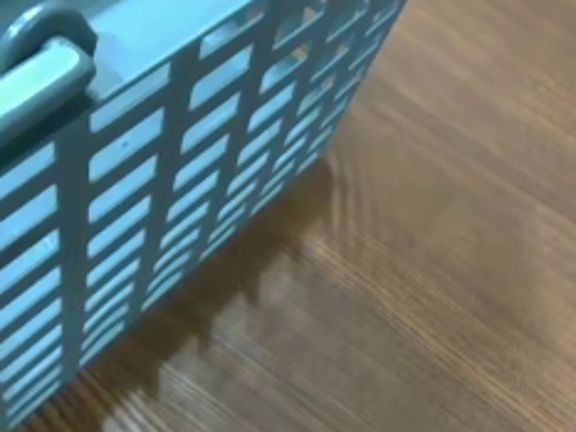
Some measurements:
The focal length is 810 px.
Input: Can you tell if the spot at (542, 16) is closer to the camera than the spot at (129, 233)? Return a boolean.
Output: False
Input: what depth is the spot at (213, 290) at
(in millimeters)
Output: Approx. 432 mm
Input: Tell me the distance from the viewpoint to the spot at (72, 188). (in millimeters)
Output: Approx. 206 mm
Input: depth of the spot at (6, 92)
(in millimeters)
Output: Approx. 133 mm
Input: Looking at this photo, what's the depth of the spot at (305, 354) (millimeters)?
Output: Approx. 421 mm
